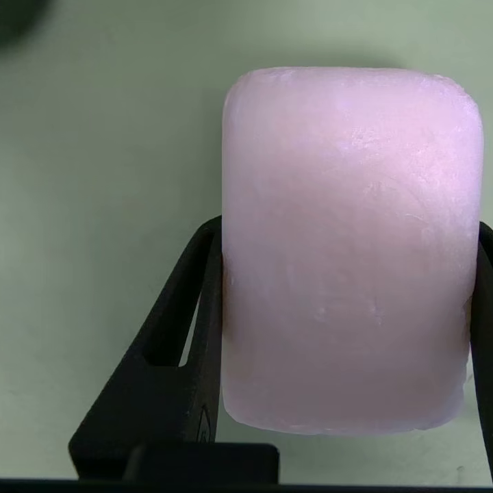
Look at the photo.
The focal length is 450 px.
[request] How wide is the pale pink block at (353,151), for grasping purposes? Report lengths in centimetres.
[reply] 6.3 centimetres or so.
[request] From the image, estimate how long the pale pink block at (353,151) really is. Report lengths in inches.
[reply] I'd guess 3.6 inches.
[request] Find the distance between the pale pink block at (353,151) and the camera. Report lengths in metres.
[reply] 0.106 metres or so.
